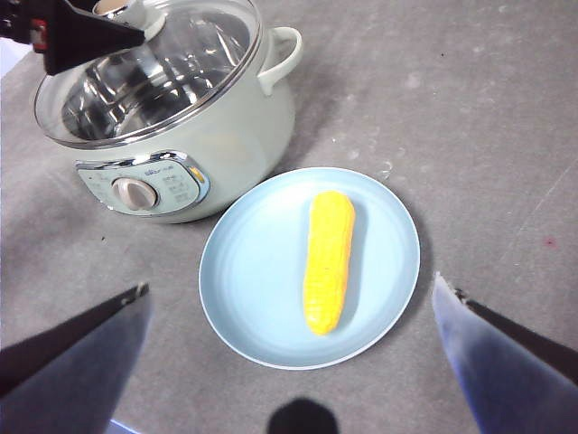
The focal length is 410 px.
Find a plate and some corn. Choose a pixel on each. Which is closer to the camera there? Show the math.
Plate: at (252, 271), depth ~ 38.9 cm
Corn: at (329, 259), depth ~ 33.7 cm
Comparison: 33.7 < 38.9
Closer: corn
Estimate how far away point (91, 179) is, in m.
0.376
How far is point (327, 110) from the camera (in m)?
0.503
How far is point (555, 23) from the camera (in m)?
0.487
